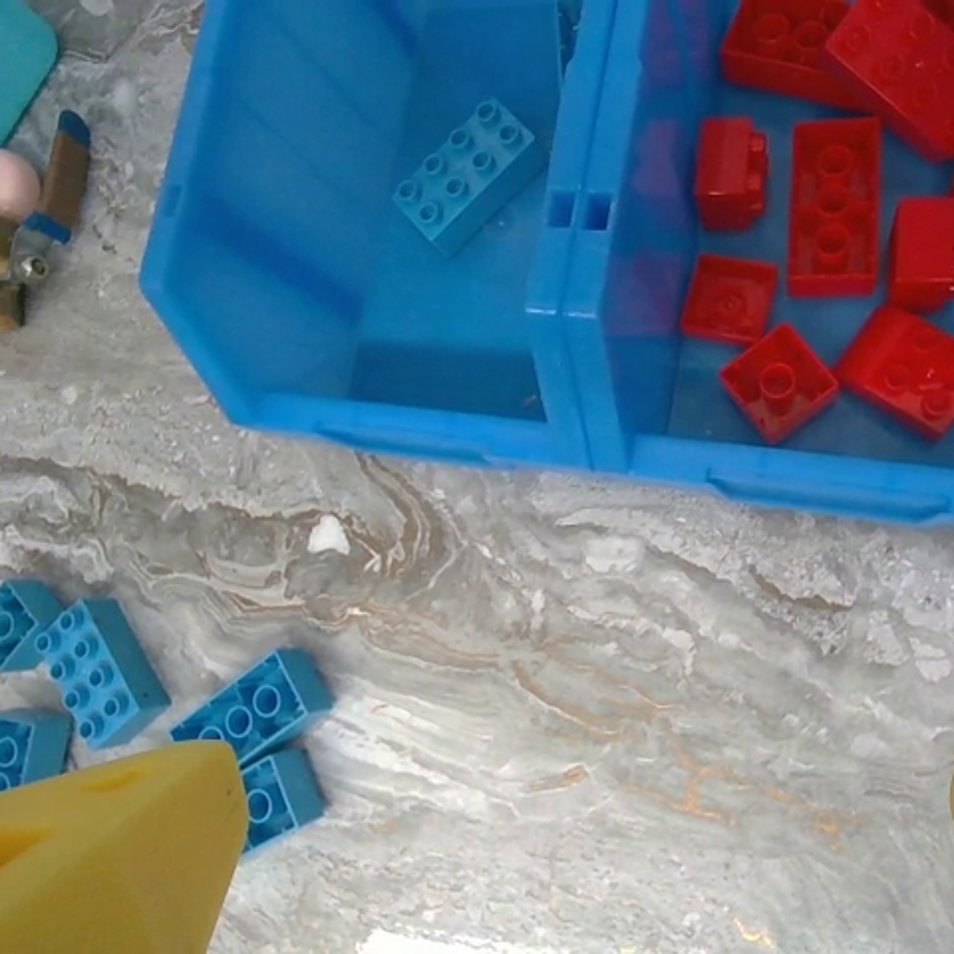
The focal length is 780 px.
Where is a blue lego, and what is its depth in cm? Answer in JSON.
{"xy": [491, 158], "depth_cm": 33.1}
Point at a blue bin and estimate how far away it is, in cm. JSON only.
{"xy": [384, 378], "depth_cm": 35.4}
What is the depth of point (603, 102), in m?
0.22
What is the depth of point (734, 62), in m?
0.31
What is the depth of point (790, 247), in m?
0.29
